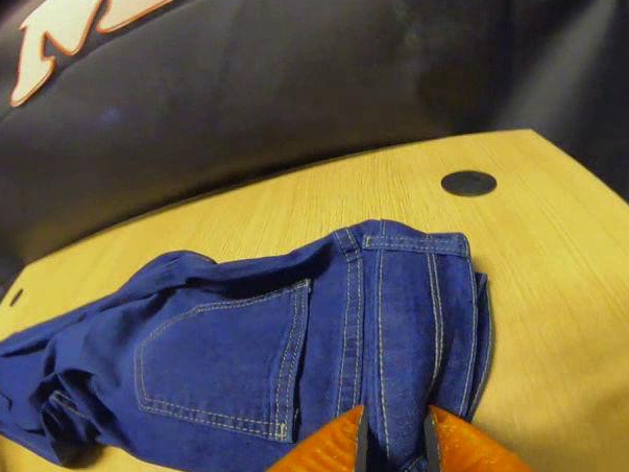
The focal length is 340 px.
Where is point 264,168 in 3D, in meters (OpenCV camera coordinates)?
(-0.075, -0.113, 0.497)

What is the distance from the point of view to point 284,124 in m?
0.465

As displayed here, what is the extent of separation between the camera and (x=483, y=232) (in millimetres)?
257

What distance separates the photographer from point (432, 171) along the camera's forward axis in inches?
14.70

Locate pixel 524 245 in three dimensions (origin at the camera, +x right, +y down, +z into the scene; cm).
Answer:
(16.0, 0.3, 23.1)

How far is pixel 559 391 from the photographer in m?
0.124

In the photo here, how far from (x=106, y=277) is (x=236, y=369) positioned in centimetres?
29.6

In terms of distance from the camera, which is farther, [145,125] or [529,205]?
[145,125]

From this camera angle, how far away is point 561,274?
19.5cm

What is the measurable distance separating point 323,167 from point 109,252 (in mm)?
334

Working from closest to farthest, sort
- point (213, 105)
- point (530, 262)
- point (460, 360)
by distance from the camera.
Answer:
point (460, 360)
point (530, 262)
point (213, 105)

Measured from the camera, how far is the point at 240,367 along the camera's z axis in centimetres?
17.4

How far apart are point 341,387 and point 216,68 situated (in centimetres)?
46.8

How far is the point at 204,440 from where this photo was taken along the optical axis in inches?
5.66

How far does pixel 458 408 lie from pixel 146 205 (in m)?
0.547

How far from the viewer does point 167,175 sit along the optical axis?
50.0cm

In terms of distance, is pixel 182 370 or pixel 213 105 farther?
pixel 213 105

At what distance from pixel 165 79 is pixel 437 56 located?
0.378 metres

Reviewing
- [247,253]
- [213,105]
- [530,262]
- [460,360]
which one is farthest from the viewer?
[213,105]

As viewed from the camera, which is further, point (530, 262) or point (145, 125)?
point (145, 125)

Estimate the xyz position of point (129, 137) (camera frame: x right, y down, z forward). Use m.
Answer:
(-0.295, -0.186, 0.463)

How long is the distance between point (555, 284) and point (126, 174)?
1.917 feet

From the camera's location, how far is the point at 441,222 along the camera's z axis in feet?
0.930
